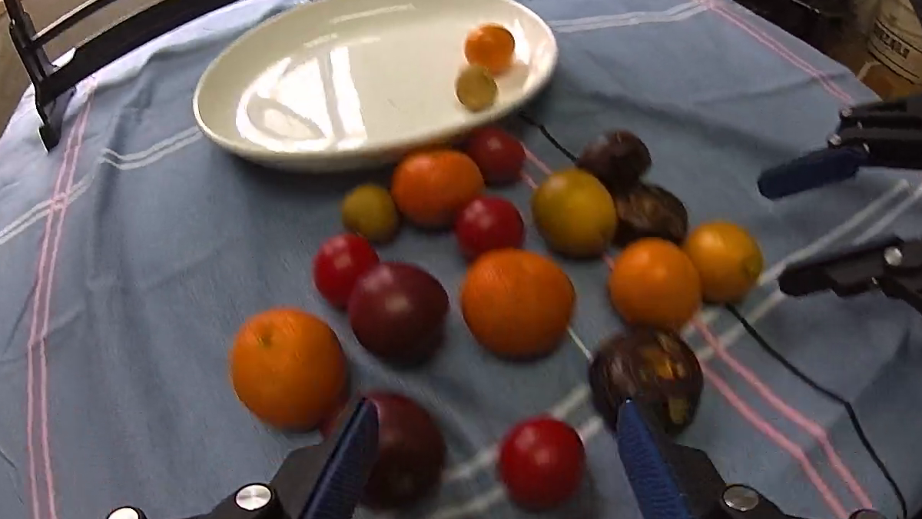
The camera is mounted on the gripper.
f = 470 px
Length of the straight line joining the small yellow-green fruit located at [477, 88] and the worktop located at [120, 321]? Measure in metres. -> Just about 0.242m.
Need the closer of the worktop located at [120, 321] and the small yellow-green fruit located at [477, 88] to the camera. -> That would be the worktop.
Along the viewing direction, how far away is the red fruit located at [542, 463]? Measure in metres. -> The red fruit located at [542, 463] sits about 0.142m away.
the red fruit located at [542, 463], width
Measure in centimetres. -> My estimate is 2.9cm.
